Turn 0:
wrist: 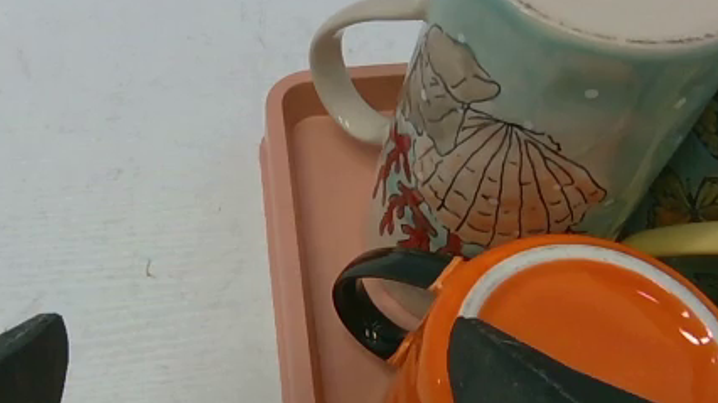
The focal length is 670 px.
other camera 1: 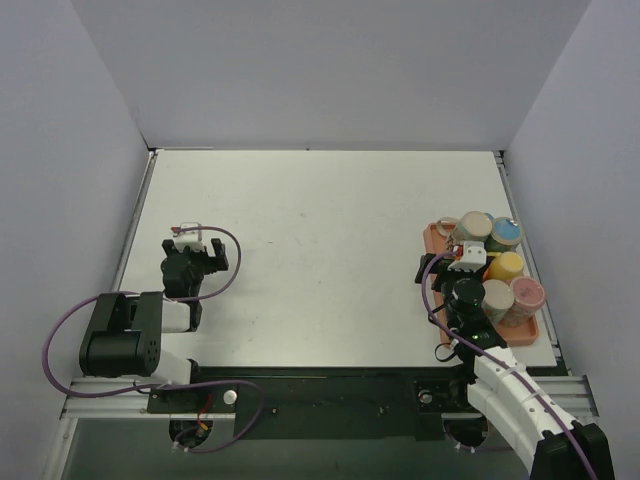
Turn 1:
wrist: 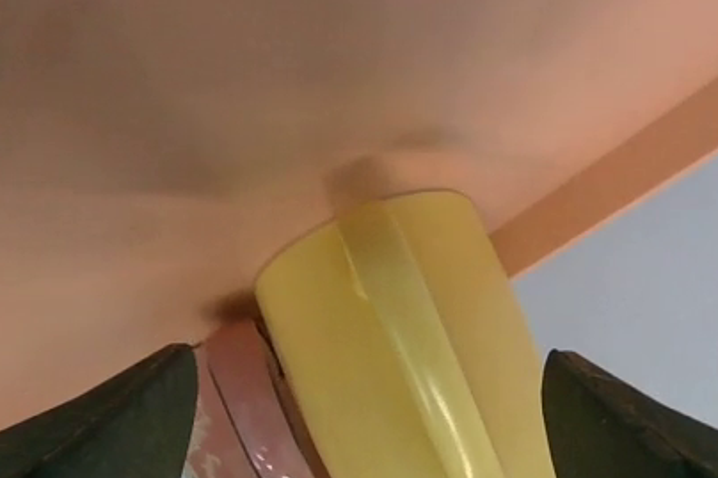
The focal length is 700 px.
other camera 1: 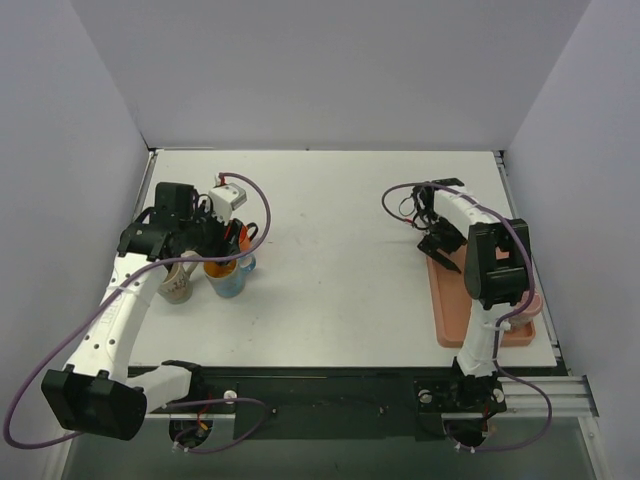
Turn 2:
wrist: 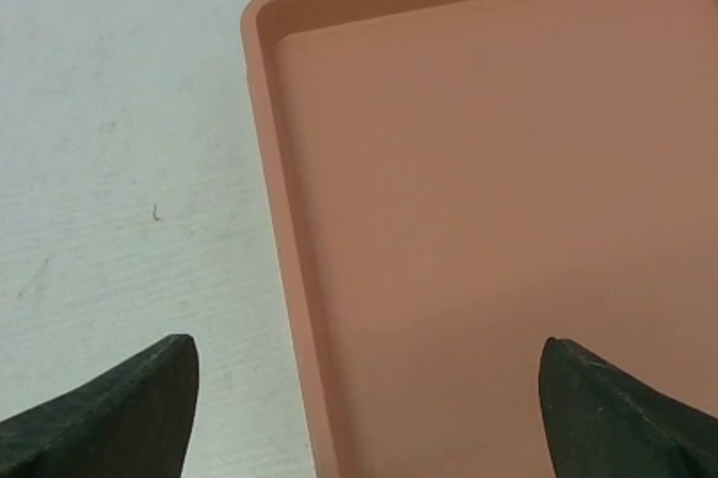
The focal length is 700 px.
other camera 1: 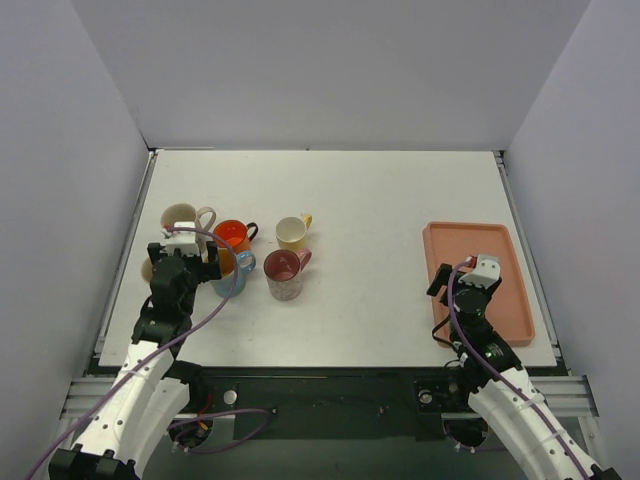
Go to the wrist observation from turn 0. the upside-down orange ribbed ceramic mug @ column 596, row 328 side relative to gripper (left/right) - right
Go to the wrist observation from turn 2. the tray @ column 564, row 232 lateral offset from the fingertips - right: 7.4 centimeters
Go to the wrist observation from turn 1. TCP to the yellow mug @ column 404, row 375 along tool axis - 1.2 centimeters
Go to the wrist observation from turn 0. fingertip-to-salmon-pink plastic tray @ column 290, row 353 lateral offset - right: 1.0 centimeters
